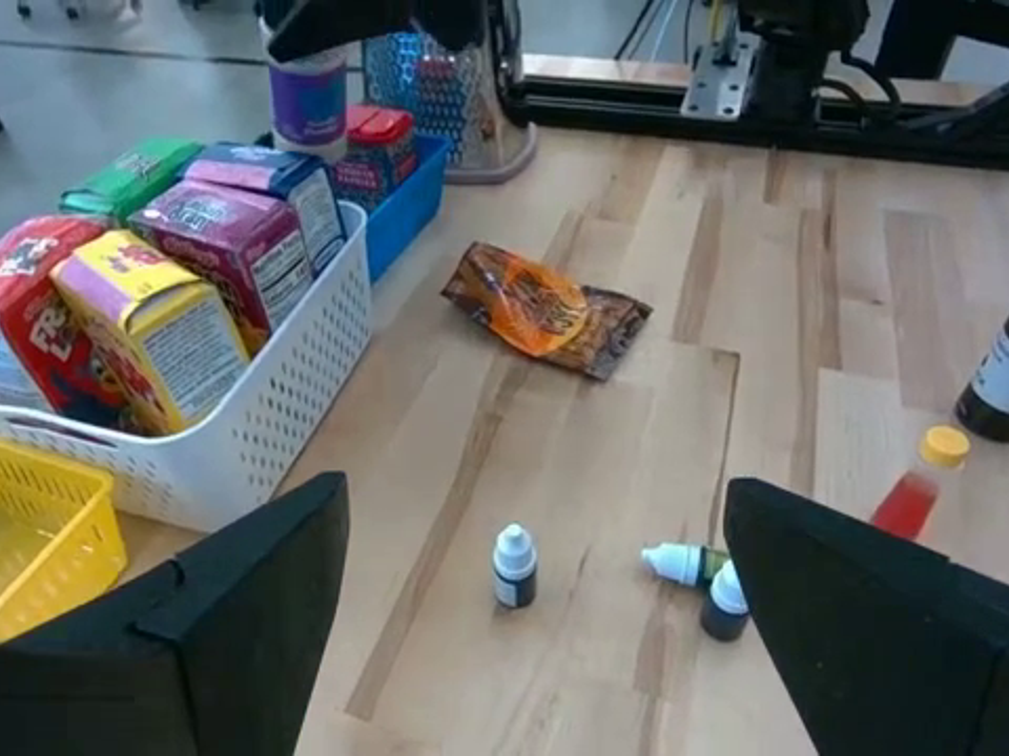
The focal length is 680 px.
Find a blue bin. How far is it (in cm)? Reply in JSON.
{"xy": [408, 208], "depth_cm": 49.8}
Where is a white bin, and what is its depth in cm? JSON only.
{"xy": [198, 475], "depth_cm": 29.7}
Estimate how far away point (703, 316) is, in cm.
43.9
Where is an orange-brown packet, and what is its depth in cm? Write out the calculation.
Location: (570, 324)
Edges: (452, 278), (629, 344)
Span in pixels = √((629 − 452)² + (344 − 278)²) = 189 px
True span ≈ 11.9 cm
Distance from the camera = focal length × true span ÷ span in pixels = 680 × 11.9 ÷ 189 = 42.8 cm
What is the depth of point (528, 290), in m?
0.44
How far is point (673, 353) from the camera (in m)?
0.41
